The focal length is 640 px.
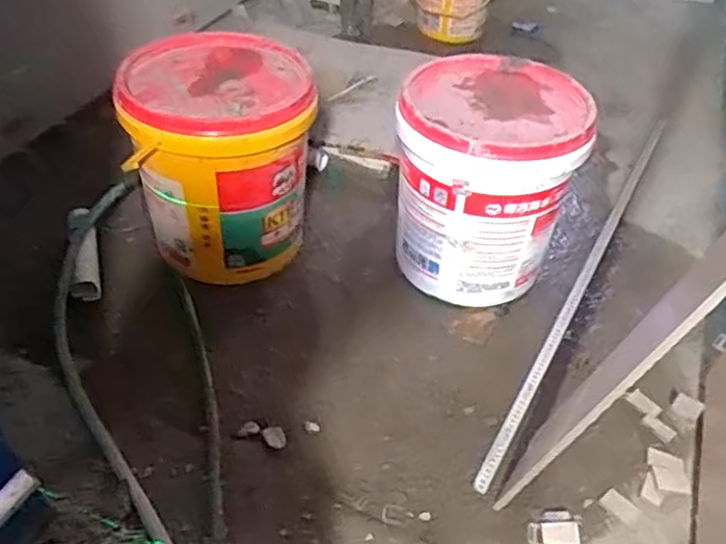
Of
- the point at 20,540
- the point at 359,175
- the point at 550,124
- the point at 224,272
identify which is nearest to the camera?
the point at 20,540

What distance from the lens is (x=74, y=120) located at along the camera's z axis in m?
1.259

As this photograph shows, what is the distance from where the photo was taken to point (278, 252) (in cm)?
113.7

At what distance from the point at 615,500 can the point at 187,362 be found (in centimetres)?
66.7

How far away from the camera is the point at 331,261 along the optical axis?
3.935 ft

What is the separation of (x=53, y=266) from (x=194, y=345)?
0.320 meters

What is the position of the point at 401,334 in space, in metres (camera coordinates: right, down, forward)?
(0.067, 0.110, 1.121)

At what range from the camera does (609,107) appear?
160.9cm

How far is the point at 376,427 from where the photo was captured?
0.967 m

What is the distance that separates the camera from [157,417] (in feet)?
3.131

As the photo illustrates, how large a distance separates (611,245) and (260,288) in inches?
27.77

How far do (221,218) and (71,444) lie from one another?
398mm

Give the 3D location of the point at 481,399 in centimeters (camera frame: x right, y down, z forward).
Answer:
(18.8, 20.2, 101.6)

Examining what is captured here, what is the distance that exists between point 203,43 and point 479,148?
506mm

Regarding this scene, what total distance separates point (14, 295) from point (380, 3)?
4.821 feet

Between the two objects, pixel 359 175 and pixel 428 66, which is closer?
pixel 428 66

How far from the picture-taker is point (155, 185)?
1.007 m

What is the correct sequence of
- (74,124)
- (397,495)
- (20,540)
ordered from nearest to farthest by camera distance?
(20,540), (397,495), (74,124)

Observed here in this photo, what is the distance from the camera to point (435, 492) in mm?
897

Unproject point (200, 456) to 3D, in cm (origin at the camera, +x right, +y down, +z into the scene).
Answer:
(-22.7, 25.8, 89.6)

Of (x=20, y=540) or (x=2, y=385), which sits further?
(x=2, y=385)

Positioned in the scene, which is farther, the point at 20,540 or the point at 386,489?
the point at 386,489

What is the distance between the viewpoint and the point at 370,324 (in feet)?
3.740
